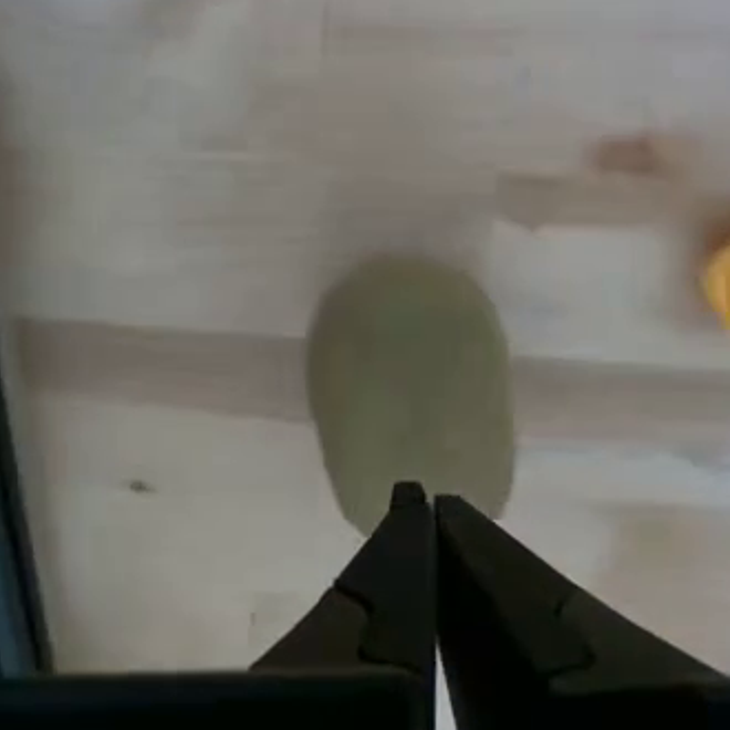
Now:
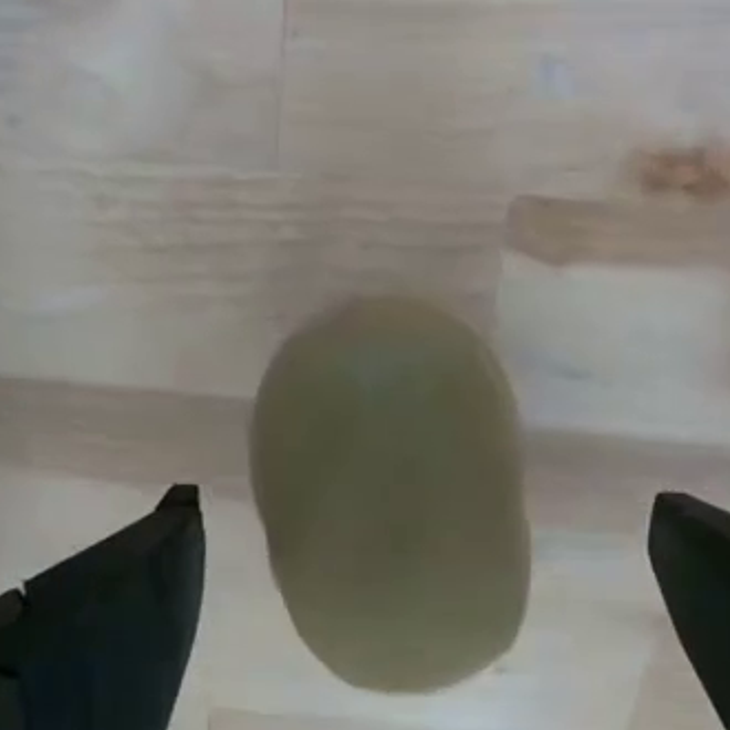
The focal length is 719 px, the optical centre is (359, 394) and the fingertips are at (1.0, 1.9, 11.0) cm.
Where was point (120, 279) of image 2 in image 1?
[192, 244]
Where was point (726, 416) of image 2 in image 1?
[658, 343]
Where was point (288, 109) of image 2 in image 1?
[327, 108]
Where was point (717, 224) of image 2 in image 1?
[653, 195]
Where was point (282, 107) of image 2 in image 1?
[322, 106]
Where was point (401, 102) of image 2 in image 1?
[413, 103]
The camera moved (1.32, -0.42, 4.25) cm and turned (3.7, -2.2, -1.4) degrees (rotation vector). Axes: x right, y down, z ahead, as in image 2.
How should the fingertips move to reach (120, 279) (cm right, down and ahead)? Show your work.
Same point in image 1: (192, 244)
Lens distortion: small
Corrected for the turn = (192, 244) rotated by (-3.7, 2.2, 1.4) degrees = (226, 289)
Shift in x = 226 - 120 = 106 px
Pixels from centre = 226 - 359 = -133 px
Depth = (focal length · move right - pixels from centre · move ahead) / shift = (719 · 1.32 - (-133) · 4.25) / 106 = (949.08 - (-565.25)) / 106 = 1514.33 / 106 = 14.3 cm
Right of the camera = (x - centre x) · depth / focal length = (120 - 359) · 14.3 / 719 = -4.8 cm
Down from the camera = (y - centre y) · depth / focal length = (279 - 394) · 14.3 / 719 = -2.3 cm
Offset = (right, down, depth) - fingertips = (-4.8, -2.3, 14.3) - (1.0, 1.9, 11.0) = (-5.8, -4.2, 3.3) cm
Is that point where the fingertips would close? no
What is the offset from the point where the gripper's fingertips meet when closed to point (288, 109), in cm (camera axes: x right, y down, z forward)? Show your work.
Same point in image 1: (327, 108)
Lens distortion: small
Corrected for the turn = (327, 108) rotated by (-3.7, 2.2, 1.4) degrees = (361, 160)
Shift in x = 361 - 288 = 73 px
Pixels from centre = 361 - 359 = 2 px
Depth = (focal length · move right - pixels from centre · move ahead) / shift = (719 · 1.32 - 2 · 4.25) / 73 = (949.08 - 8.5) / 73 = 940.58 / 73 = 12.9 cm
Right of the camera = (x - centre x) · depth / focal length = (288 - 359) · 12.9 / 719 = -1.3 cm
Down from the camera = (y - centre y) · depth / focal length = (109 - 394) · 12.9 / 719 = -5.1 cm
Offset = (right, down, depth) - fingertips = (-1.3, -5.1, 12.9) - (1.0, 1.9, 11.0) = (-2.3, -7.0, 1.9) cm
Is that point where the fingertips would close? no
